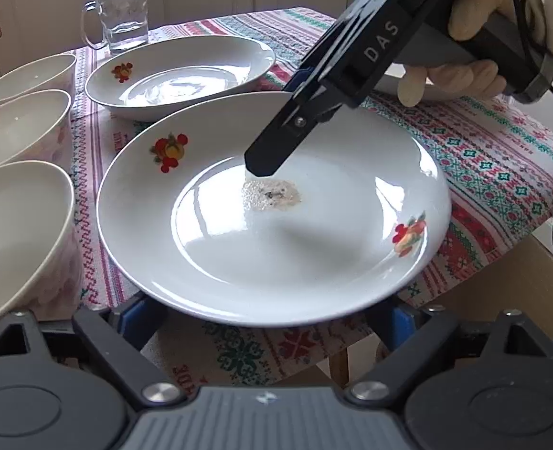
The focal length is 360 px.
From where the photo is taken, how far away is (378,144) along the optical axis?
8.05 inches

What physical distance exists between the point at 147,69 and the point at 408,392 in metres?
0.389

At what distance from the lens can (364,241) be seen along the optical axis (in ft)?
0.569

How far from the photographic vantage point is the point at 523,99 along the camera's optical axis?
19.4cm

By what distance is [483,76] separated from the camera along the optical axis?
17.9 cm

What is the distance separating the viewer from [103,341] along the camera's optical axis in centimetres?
7.8

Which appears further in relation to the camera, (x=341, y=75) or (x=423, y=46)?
(x=423, y=46)

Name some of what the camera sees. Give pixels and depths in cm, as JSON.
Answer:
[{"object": "brown stain", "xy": [274, 194], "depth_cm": 19.9}]

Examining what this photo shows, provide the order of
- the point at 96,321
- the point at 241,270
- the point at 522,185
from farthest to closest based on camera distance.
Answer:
the point at 522,185, the point at 241,270, the point at 96,321

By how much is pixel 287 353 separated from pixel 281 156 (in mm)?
91

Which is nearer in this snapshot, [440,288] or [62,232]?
[62,232]

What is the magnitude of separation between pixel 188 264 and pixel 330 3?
1.282 meters

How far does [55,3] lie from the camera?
722 millimetres

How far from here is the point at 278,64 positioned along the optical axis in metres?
0.377

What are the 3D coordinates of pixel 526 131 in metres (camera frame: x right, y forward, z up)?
(0.251, 0.284, 0.089)

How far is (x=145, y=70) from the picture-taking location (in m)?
0.347

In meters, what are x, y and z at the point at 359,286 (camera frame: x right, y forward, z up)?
(0.034, 0.142, -0.025)

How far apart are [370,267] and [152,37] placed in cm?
52.2
